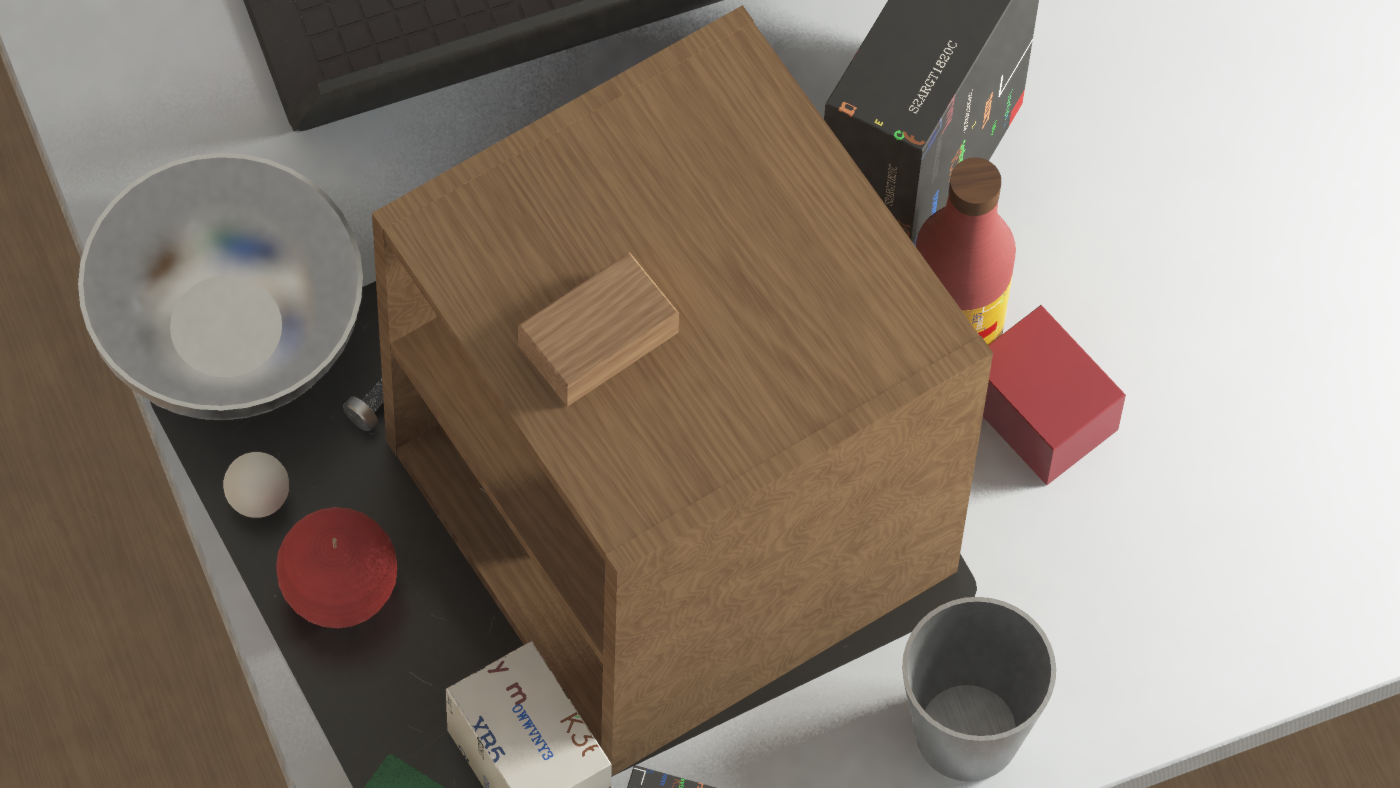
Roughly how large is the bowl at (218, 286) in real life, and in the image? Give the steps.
Physical size ≈ 16.8 cm
Endpoints: (124, 381), (318, 187)
Size in the image = √((318 − 124)² + (381 − 187)²) = 274 px
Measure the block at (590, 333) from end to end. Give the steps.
Physical size ≈ 8.1 cm
Endpoints: (538, 368), (658, 288)
Size in the image = √((658 − 538)² + (368 − 288)²) = 144 px
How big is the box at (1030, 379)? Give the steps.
Physical size ≈ 9.1 cm
Endpoints: (994, 341), (1094, 448)
Size in the image = √((1094 − 994)² + (448 − 341)²) = 146 px
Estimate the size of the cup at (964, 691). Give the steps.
Physical size ≈ 10.9 cm
Endpoints: (923, 756), (1018, 608)
Size in the image = √((1018 − 923)² + (756 − 608)²) = 176 px
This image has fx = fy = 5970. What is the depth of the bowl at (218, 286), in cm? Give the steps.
Distance = focal length × physical size ÷ size in the image = 5970 × 16.8 ÷ 274 = 366.0 cm
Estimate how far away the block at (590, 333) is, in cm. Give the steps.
Distance = focal length × physical size ÷ size in the image = 5970 × 8.1 ÷ 144 = 335.8 cm
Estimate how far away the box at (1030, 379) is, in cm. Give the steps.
Distance = focal length × physical size ÷ size in the image = 5970 × 9.1 ÷ 146 = 372.1 cm
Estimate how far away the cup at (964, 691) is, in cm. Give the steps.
Distance = focal length × physical size ÷ size in the image = 5970 × 10.9 ÷ 176 = 369.7 cm
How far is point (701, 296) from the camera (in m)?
3.346
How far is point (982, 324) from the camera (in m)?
3.601
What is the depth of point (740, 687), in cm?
357.3
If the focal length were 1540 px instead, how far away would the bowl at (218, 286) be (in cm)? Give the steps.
Distance = focal length × physical size ÷ size in the image = 1540 × 16.8 ÷ 274 = 94.4 cm
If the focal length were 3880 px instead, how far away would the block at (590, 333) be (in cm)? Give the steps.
Distance = focal length × physical size ÷ size in the image = 3880 × 8.1 ÷ 144 = 218.2 cm
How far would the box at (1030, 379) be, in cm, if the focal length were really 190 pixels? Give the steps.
Distance = focal length × physical size ÷ size in the image = 190 × 9.1 ÷ 146 = 11.8 cm
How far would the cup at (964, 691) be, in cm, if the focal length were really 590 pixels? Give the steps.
Distance = focal length × physical size ÷ size in the image = 590 × 10.9 ÷ 176 = 36.5 cm
